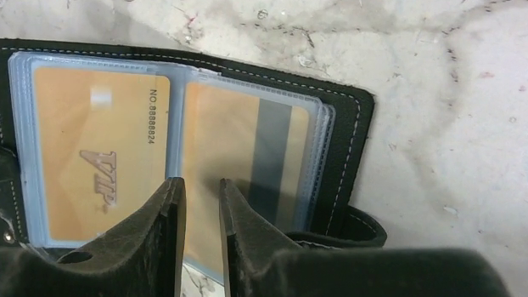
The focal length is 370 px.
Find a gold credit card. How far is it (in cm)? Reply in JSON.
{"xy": [103, 110], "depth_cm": 15.3}
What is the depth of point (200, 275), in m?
0.187
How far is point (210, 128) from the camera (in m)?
0.151
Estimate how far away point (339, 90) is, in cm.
12.1
